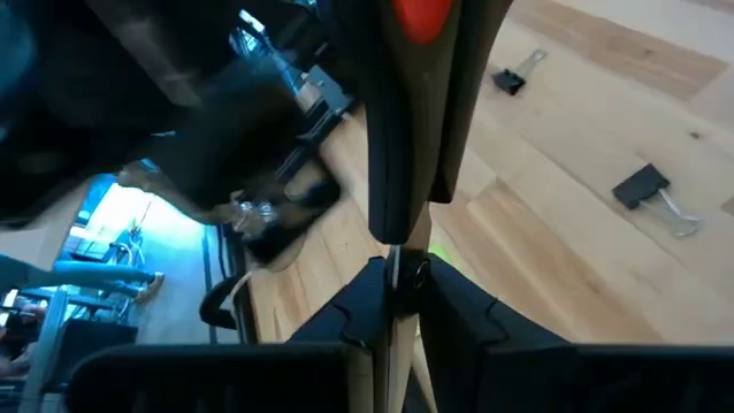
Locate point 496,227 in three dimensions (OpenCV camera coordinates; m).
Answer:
(0.126, 0.020, 0.361)

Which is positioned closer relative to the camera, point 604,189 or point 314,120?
point 604,189

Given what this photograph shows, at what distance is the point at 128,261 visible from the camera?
369.2cm

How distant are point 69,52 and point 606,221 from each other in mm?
344

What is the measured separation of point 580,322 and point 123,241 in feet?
15.08

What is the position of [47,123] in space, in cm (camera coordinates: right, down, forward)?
(-10.7, -2.8, 12.4)

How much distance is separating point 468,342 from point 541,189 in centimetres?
31.7

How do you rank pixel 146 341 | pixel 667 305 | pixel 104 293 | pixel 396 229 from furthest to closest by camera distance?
pixel 104 293 > pixel 146 341 > pixel 667 305 > pixel 396 229

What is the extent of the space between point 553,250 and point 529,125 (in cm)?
13.5

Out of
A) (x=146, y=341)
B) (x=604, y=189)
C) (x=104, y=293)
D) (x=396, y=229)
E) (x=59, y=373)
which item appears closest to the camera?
(x=396, y=229)

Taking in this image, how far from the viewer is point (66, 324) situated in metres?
2.74

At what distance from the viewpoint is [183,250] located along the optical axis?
3061 mm

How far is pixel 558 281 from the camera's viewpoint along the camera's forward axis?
305mm

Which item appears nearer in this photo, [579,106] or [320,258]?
[579,106]

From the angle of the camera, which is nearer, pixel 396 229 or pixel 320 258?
pixel 396 229

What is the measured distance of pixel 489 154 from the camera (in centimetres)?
39.9

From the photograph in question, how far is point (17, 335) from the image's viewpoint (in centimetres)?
275.0

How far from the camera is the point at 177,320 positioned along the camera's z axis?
8.739ft

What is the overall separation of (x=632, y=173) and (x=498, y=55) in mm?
217

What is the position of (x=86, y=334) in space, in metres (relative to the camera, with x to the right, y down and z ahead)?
(-2.121, 0.968, 2.795)

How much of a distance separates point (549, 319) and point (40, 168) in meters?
0.33

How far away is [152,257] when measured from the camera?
3.48 meters

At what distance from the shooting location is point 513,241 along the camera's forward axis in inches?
13.54
